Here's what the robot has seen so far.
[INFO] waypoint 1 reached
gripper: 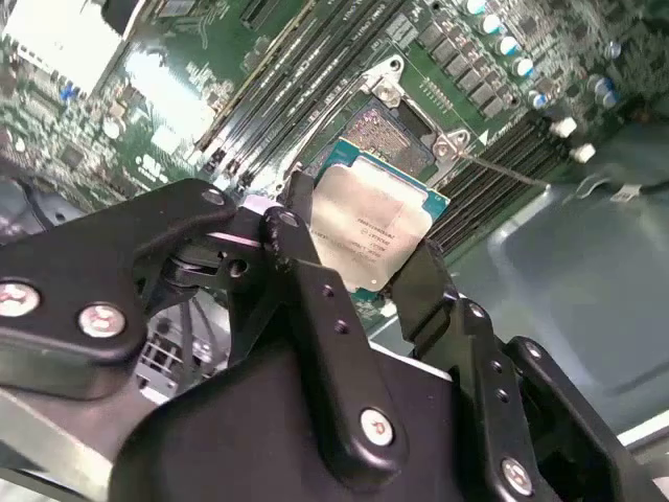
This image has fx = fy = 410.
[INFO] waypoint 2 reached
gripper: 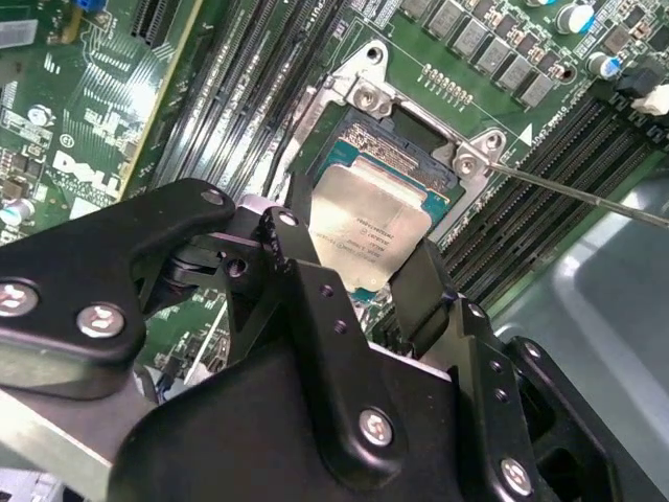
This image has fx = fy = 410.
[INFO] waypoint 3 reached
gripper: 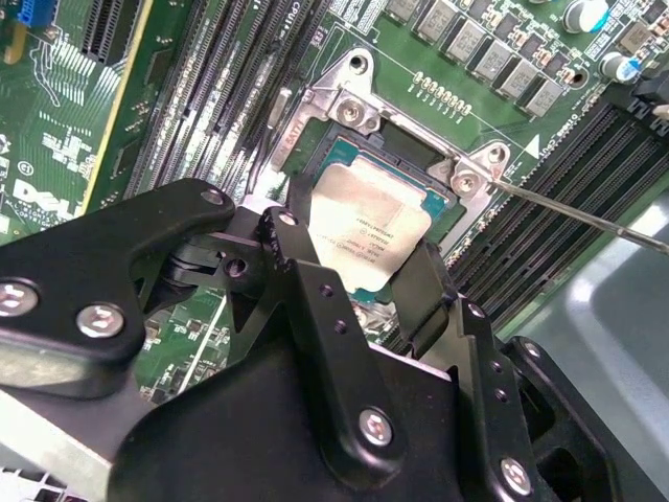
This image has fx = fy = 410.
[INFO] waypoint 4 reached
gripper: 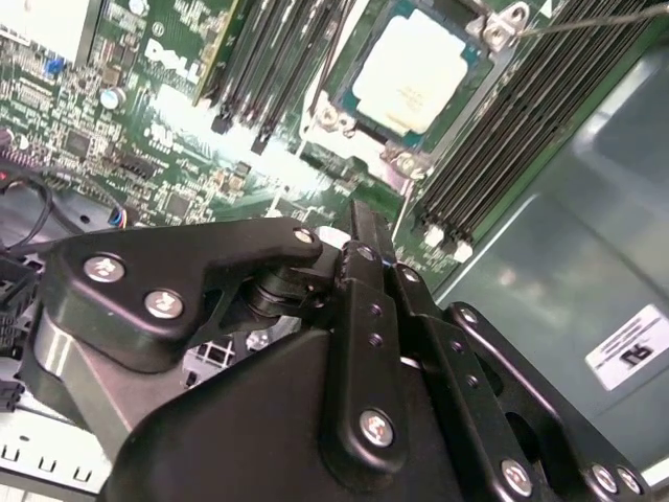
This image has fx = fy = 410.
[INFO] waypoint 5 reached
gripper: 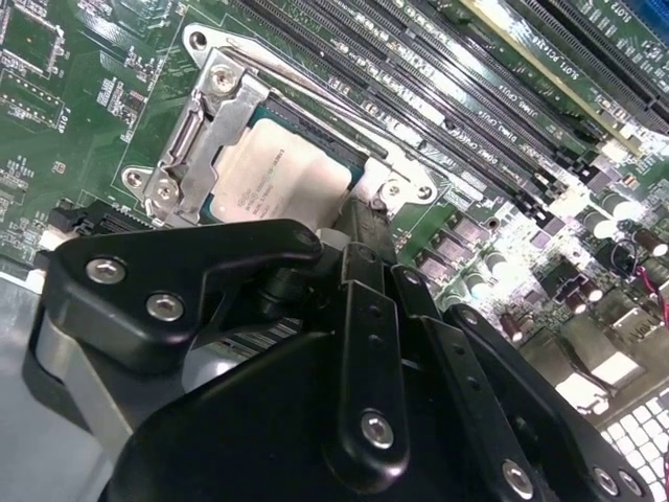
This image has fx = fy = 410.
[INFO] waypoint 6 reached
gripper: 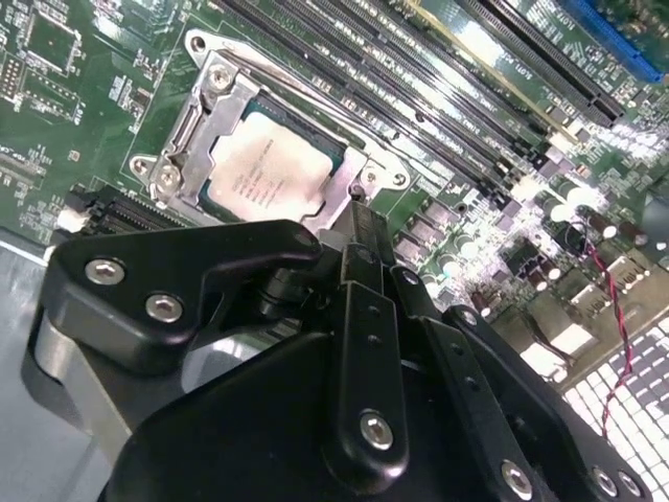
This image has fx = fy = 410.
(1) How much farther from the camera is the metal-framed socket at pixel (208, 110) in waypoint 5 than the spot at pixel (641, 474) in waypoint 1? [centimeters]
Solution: 5.4 centimetres
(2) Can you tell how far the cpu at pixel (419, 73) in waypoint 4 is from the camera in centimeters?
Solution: 19.2 centimetres
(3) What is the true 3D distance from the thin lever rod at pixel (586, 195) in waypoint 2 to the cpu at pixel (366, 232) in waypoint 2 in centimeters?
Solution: 6.8 centimetres
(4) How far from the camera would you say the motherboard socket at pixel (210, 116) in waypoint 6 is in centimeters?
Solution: 15.9 centimetres
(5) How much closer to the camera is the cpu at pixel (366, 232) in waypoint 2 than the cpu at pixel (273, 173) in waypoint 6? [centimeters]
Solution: 2.3 centimetres
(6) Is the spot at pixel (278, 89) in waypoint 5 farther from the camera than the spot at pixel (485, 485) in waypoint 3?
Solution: yes
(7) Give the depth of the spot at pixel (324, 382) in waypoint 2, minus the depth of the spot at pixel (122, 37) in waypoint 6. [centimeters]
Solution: -8.6 centimetres
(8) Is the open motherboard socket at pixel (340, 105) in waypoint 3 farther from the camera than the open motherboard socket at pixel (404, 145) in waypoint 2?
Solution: no
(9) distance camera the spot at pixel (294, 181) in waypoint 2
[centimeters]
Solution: 13.7 centimetres
